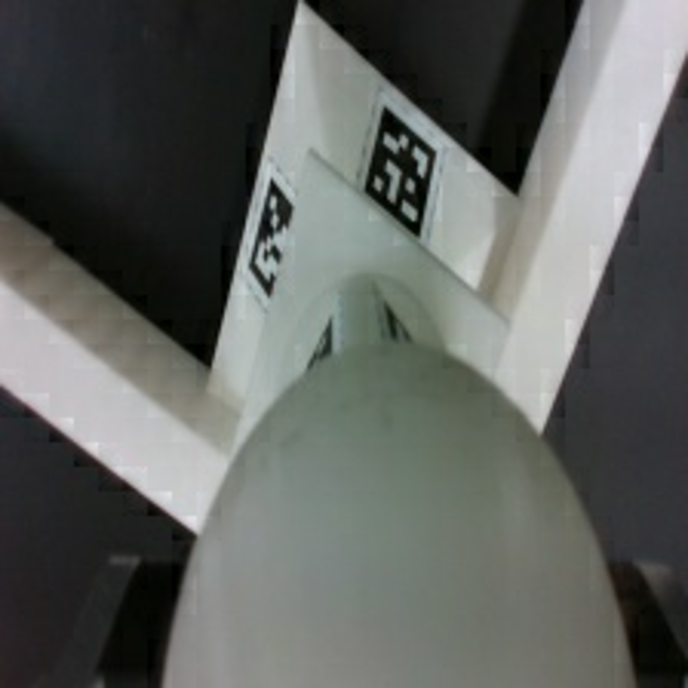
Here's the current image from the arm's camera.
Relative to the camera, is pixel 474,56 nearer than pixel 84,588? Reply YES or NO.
YES
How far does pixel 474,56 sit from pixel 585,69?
approx 0.036 meters
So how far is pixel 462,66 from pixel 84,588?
It comes to 0.199 meters.
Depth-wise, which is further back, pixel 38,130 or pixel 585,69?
Pixel 38,130 is the farther one.
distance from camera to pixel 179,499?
Depth: 0.171 meters.
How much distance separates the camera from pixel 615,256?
It's 0.182 meters away.
